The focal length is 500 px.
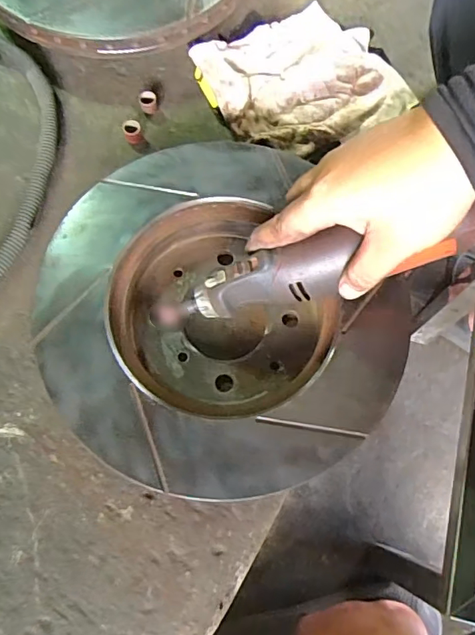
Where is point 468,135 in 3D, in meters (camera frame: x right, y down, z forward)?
(0.110, -0.086, 0.234)

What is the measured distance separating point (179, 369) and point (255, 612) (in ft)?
1.025

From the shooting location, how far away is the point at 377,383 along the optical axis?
0.324 meters

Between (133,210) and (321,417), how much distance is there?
7.74 inches

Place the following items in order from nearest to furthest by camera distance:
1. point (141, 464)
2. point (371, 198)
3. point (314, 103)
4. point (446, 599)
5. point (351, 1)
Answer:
point (371, 198) → point (141, 464) → point (446, 599) → point (314, 103) → point (351, 1)

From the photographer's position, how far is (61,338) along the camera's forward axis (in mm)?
329

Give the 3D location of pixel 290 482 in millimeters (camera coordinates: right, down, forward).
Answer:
(33, 103, 306)

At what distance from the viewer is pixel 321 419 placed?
0.318m

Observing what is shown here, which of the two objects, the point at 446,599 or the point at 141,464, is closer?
the point at 141,464

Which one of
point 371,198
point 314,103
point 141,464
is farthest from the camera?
point 314,103

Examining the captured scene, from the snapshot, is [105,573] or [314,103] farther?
[314,103]

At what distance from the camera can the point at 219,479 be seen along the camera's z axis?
0.306 metres

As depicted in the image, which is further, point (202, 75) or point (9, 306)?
point (202, 75)

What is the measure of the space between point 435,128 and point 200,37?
288 mm

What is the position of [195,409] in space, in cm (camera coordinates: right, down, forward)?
(-2.7, 6.0, 32.4)

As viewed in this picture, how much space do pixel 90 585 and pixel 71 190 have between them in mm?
296

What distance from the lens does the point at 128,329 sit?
0.348 meters

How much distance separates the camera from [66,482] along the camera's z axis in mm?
344

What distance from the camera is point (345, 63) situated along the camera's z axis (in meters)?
0.442

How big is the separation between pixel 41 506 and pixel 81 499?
0.085 feet

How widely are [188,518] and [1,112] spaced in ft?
1.227

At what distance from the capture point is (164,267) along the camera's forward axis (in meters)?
0.389

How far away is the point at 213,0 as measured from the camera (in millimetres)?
430
